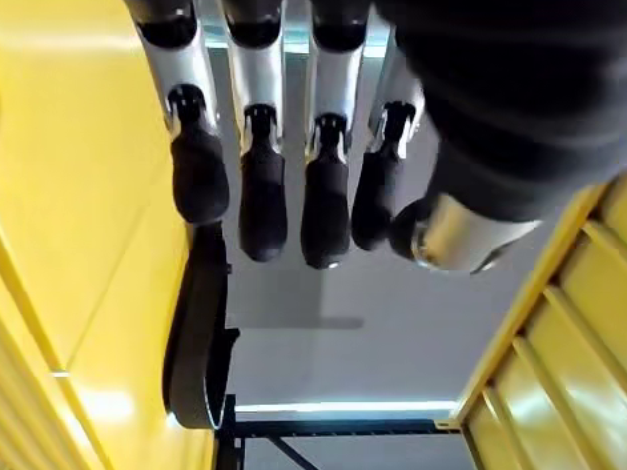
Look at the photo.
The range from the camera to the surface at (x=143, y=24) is one hundred four millimetres.
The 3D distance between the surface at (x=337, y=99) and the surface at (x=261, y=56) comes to twenty-seven millimetres.
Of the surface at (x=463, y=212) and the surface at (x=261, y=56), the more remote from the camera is the surface at (x=261, y=56).
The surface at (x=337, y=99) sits one hundred thirty-three millimetres from the camera.
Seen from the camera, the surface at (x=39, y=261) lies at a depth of one hundred seventy-six millimetres.
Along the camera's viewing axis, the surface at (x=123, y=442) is two hundred ninety-two millimetres out.
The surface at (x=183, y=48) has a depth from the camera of one hundred thirteen millimetres.
